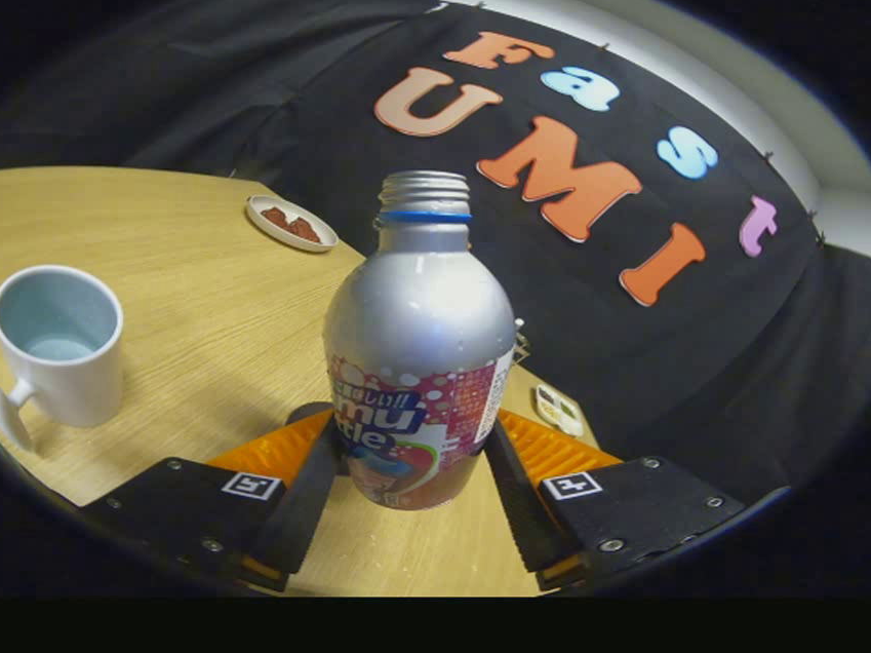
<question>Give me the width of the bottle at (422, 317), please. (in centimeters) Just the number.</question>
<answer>6.2</answer>
